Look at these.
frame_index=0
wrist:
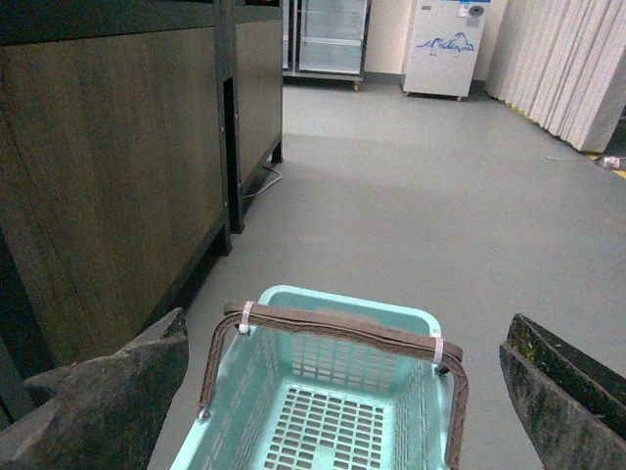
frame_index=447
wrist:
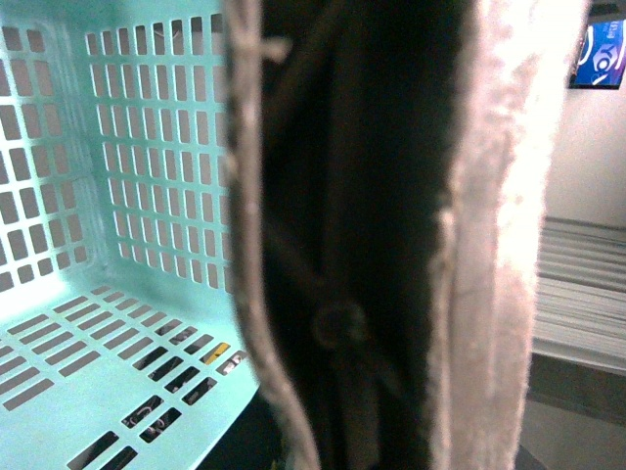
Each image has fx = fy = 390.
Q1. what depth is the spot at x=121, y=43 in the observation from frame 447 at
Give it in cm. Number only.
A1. 25.4

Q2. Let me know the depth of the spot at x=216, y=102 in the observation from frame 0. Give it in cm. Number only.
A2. 89.3

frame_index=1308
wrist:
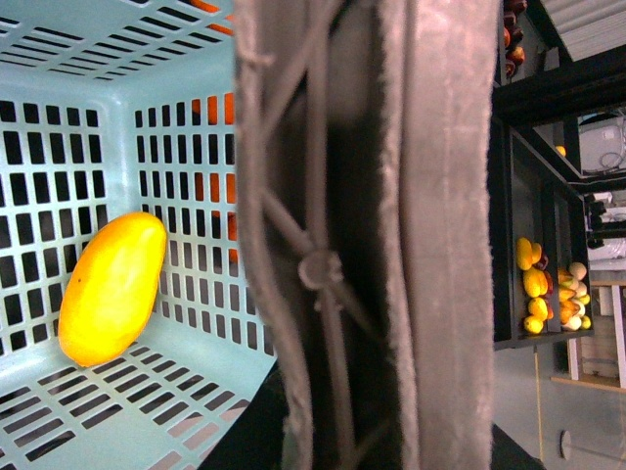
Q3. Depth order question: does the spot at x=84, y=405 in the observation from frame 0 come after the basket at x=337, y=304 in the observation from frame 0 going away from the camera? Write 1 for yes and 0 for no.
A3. 0

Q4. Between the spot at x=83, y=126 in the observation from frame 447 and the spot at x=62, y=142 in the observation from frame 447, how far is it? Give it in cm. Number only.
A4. 2.0

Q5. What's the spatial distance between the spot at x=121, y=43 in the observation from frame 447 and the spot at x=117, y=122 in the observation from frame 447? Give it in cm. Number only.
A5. 5.4

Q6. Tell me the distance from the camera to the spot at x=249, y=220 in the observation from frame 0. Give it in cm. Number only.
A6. 128.0

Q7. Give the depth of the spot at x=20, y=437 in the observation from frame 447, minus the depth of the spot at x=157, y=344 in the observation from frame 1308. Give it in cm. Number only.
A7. -10.9

